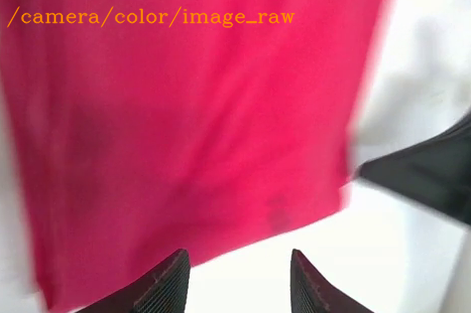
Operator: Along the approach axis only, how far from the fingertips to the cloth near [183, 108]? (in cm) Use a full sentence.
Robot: The along-axis distance from the fingertips to the cloth near [183, 108] works out to 9.4cm.
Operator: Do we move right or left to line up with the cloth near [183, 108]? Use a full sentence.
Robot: Relative to the gripper, the cloth near [183, 108] is on the left.
